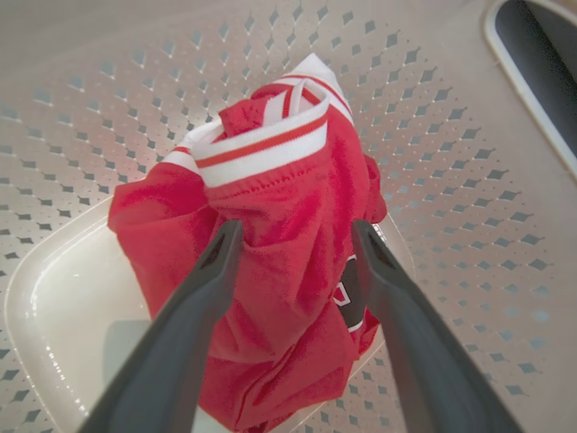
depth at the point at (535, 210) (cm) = 12.0
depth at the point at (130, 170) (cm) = 17.9
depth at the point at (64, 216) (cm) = 17.5
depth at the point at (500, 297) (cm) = 14.2
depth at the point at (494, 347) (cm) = 13.8
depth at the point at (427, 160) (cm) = 15.5
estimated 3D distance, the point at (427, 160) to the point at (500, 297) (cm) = 8.0
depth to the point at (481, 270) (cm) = 15.2
